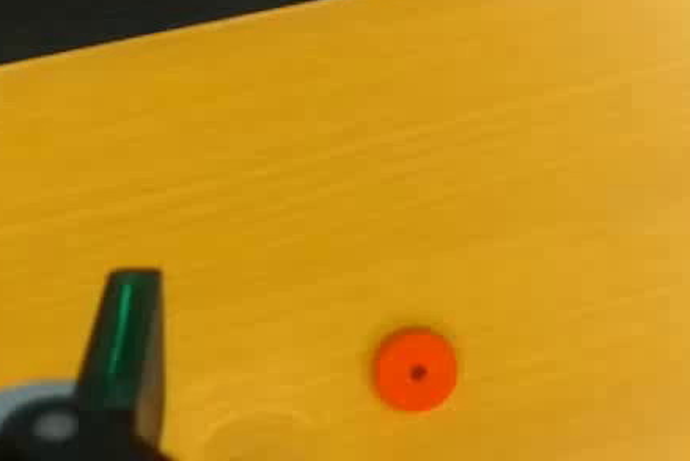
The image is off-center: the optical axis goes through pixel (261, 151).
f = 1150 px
(1) Estimate where the orange circle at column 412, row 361 is relative to the camera in 3D, returning x, y, z in centimetres with axes x right, y down, z forward.
Solution: 6.8, 9.2, 51.1
